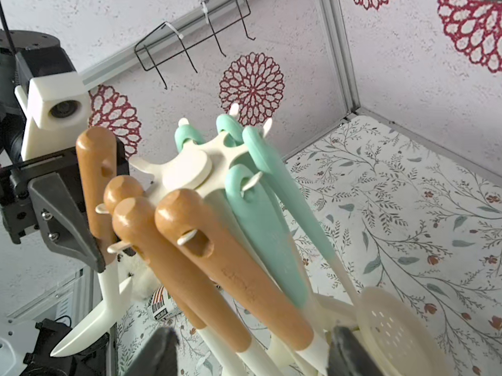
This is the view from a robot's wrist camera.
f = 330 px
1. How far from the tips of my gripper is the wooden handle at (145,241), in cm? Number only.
6.3
